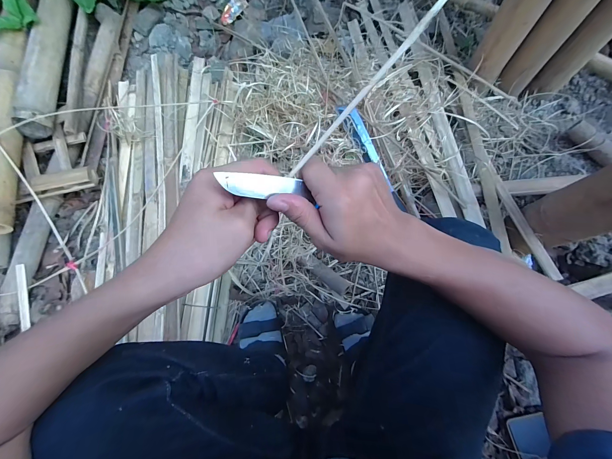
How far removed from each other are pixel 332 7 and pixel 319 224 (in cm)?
108.0

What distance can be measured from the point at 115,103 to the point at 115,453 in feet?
2.934

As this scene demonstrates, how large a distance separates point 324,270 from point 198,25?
0.956 meters

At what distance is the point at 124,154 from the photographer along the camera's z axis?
0.740m

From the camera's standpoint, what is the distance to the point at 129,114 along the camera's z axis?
0.761 metres

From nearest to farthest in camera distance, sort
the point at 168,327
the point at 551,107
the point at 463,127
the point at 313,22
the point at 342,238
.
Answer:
the point at 342,238 → the point at 168,327 → the point at 463,127 → the point at 551,107 → the point at 313,22

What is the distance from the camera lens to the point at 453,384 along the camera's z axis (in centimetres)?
32.3

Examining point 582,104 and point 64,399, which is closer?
point 64,399

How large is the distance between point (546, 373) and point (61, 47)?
1.235m

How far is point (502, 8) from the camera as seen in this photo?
58.9 centimetres

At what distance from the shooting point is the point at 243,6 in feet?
3.057

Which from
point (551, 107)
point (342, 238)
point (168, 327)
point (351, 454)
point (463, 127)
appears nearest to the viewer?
point (342, 238)

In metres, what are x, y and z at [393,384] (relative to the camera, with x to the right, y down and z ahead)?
(0.120, 0.214, 0.367)

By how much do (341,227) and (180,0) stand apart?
118.7cm

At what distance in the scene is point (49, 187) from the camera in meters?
0.661

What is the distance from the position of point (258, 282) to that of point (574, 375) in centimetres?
57.2

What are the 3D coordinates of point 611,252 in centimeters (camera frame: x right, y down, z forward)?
(74.1, 5.5, 64.5)

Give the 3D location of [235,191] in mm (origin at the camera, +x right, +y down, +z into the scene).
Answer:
(-49, -26, 185)

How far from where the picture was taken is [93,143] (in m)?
0.770

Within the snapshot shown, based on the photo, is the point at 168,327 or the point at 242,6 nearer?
the point at 168,327

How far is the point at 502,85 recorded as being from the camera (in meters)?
0.724

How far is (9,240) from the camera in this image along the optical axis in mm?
715
